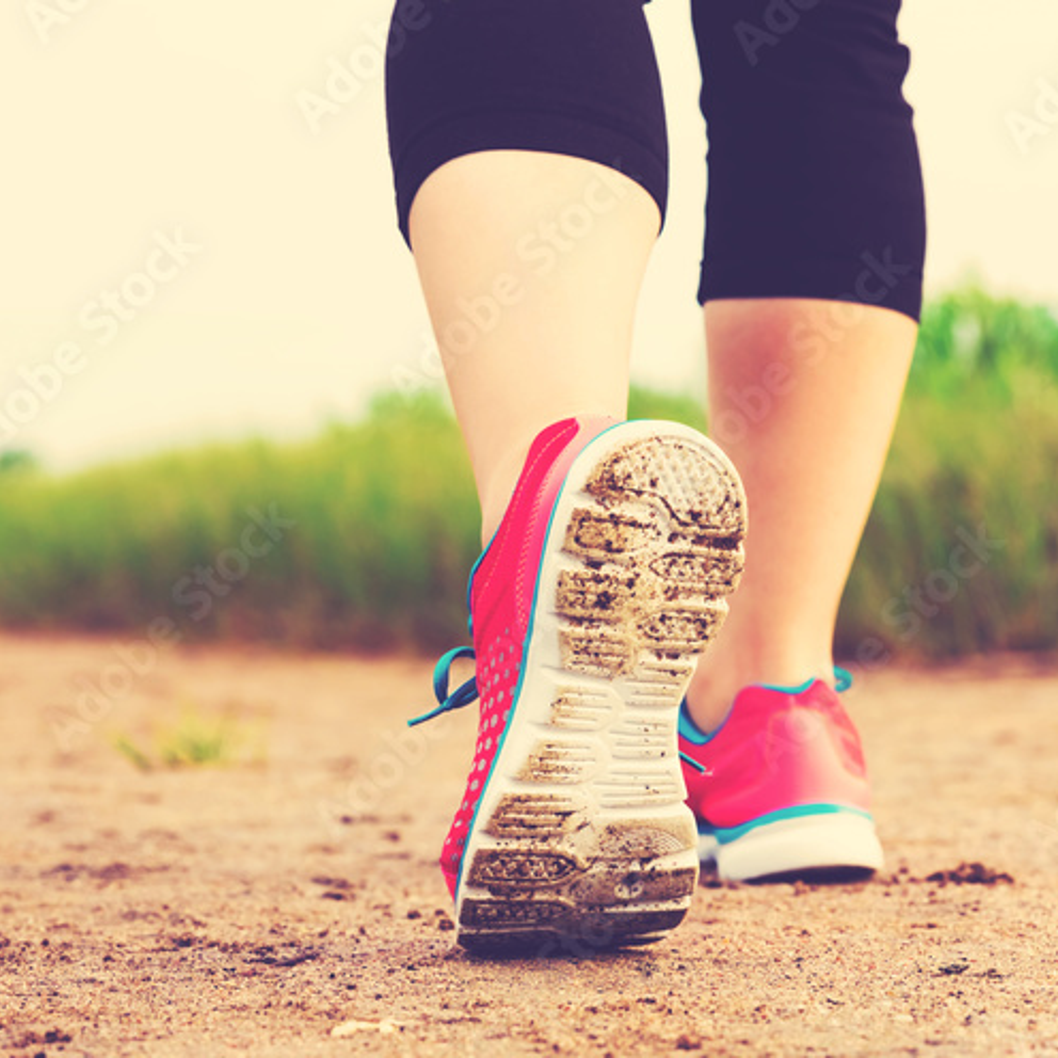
Can I get the width of the pink running shoe located at [589, 687] in centimetres? 10.6 centimetres
Length of the pink running shoe located at [589, 687] (longest side) in centimetres? 23.5 centimetres
please estimate depth for the pink running shoe located at [589, 687]
I need it in centimetres. 93.3 centimetres
